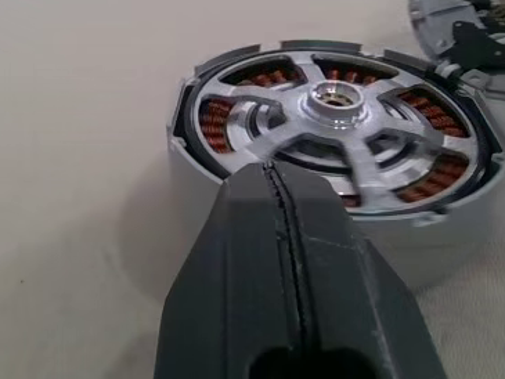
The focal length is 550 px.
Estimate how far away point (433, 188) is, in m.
0.133
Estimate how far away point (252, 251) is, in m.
0.067
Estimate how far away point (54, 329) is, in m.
0.156
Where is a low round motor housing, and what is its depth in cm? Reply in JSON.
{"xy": [406, 141], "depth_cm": 14.2}
